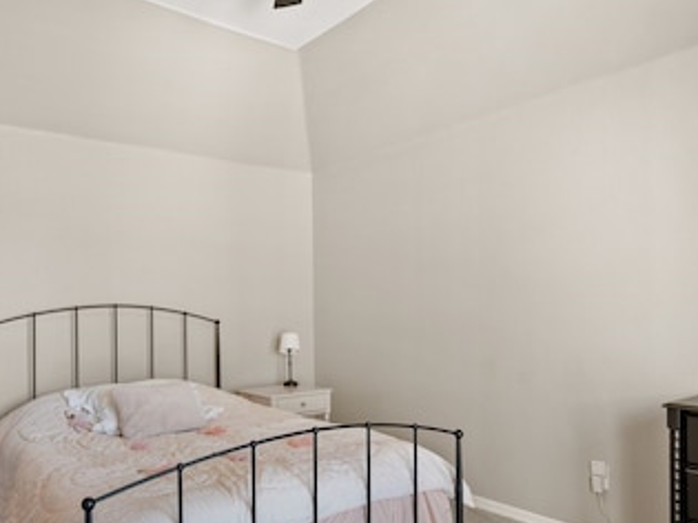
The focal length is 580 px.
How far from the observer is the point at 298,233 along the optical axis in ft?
17.5

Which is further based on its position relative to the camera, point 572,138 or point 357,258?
point 357,258

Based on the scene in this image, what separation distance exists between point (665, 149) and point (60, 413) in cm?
363

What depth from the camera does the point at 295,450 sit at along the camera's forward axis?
261 centimetres

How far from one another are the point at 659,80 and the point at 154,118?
3103mm

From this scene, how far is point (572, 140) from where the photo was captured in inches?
148

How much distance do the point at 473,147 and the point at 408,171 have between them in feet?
1.82

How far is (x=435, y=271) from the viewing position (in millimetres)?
4392

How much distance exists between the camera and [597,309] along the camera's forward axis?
361 cm

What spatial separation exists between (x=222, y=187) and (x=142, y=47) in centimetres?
134

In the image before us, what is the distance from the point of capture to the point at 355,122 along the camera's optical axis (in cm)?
475

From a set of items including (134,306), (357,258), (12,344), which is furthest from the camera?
(357,258)

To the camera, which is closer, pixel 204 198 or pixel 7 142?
pixel 7 142

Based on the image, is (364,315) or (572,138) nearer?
(572,138)

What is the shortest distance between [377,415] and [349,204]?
1.78 m

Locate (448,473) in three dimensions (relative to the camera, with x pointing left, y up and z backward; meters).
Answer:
(-0.46, -1.03, -2.85)

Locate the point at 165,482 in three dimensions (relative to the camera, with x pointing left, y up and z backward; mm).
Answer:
(749, -893, -2189)

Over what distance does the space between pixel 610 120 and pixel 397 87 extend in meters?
1.37

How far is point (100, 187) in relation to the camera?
161 inches

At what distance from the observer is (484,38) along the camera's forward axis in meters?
3.75

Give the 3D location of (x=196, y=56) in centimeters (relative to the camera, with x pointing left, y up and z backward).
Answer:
(109, 141, -404)

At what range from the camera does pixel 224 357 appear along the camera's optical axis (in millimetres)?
4700

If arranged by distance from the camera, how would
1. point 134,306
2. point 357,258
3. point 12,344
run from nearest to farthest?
point 12,344
point 134,306
point 357,258
